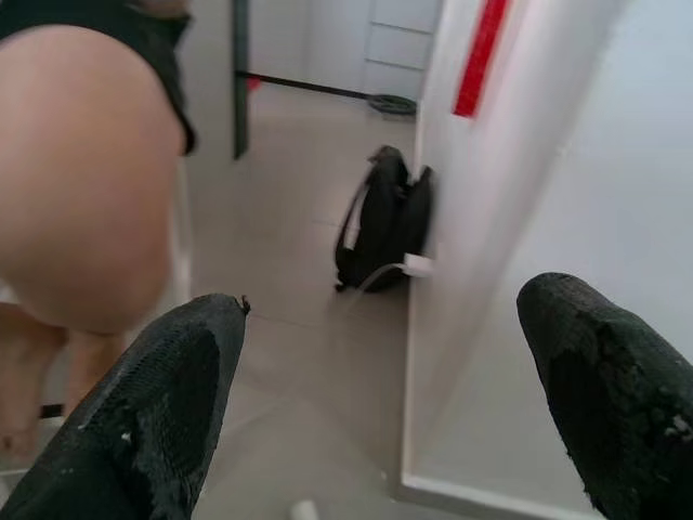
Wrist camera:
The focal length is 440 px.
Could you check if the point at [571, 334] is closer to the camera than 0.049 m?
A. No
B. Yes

A

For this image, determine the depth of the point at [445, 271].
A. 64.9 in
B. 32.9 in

B

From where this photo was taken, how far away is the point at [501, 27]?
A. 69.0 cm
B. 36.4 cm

A

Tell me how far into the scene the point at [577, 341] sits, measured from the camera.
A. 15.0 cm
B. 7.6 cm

B

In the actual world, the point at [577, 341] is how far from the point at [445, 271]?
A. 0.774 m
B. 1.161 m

A

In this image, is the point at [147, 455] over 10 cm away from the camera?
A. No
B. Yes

A

